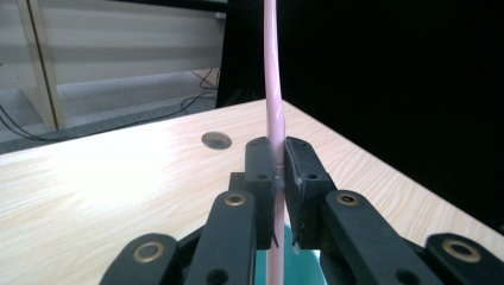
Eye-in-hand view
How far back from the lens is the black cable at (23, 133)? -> Somewhere near 1154 millimeters.
